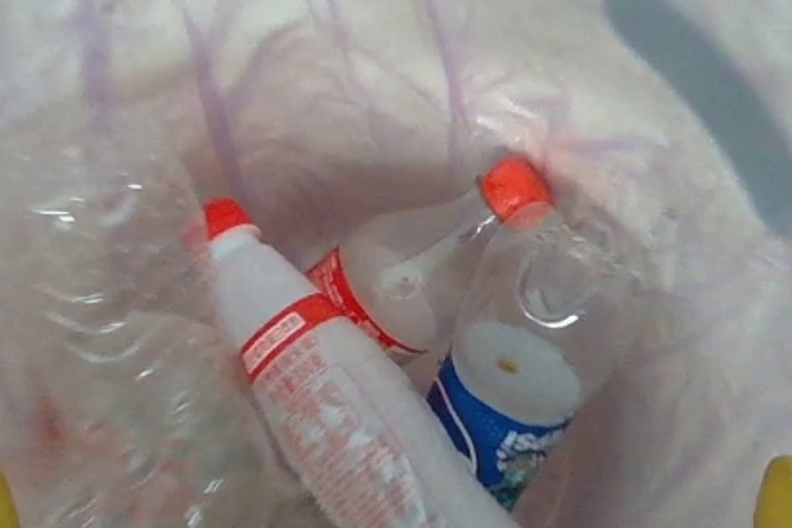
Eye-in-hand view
Input: If the photo is rotated 90 degrees clockwise, which ends up farther left: the red cap at (x=513, y=185) or the blue-labelled bottle at (x=534, y=343)?
Output: the blue-labelled bottle
Input: Imagine wiping the image blank with a sideways stroke beginning at the right border. Does the blue-labelled bottle at (x=534, y=343) vanish ahead of the centre point?
Output: yes
